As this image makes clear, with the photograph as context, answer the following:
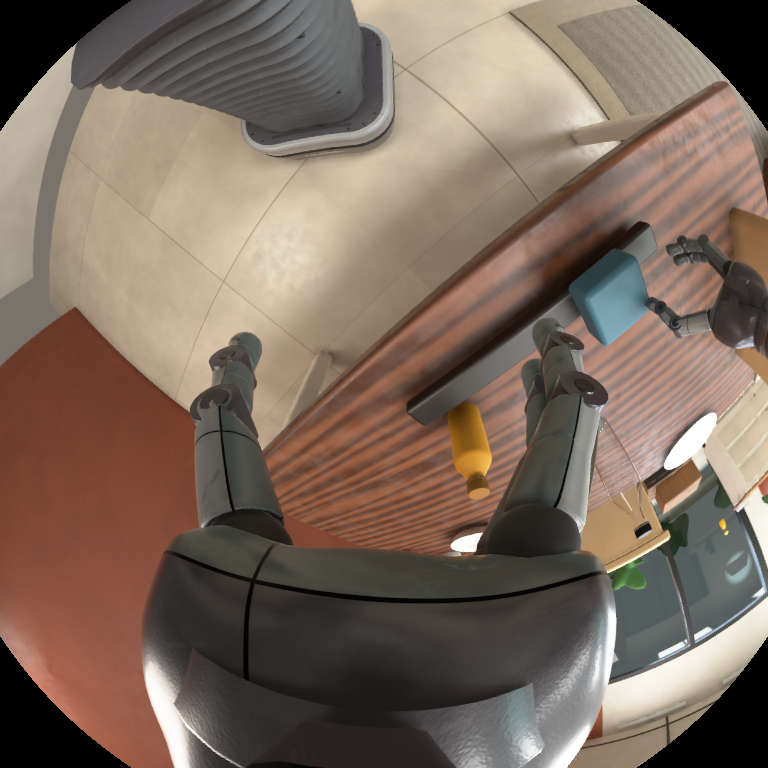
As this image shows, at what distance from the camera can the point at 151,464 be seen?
4.047 feet

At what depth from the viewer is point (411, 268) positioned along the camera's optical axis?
1.037 metres

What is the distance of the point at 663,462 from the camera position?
60.1 centimetres

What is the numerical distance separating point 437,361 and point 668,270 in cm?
48.3

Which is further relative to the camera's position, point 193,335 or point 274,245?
point 193,335

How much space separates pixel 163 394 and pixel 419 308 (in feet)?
6.531

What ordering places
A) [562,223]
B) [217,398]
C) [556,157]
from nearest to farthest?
[217,398], [562,223], [556,157]

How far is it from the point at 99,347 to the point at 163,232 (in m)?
1.121

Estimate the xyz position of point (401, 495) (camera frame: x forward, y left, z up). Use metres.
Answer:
(0.676, -0.045, -0.288)

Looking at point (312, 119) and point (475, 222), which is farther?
point (475, 222)

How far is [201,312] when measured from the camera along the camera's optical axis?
118.3cm

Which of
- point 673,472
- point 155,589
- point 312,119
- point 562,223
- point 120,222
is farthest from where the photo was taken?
point 673,472

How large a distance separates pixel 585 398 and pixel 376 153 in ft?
3.611

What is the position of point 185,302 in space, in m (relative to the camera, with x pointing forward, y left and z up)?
(1.147, 1.039, 0.426)

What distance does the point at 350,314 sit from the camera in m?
1.174

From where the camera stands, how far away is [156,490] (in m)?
1.175

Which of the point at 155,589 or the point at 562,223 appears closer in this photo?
the point at 155,589

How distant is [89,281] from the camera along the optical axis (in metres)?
1.015

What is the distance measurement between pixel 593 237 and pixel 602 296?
0.439 feet

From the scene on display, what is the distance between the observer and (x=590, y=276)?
250mm

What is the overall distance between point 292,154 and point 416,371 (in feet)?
2.726

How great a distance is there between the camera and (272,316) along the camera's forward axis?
3.913 ft

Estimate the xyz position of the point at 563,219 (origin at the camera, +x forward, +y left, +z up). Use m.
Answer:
(0.277, -0.247, 0.226)
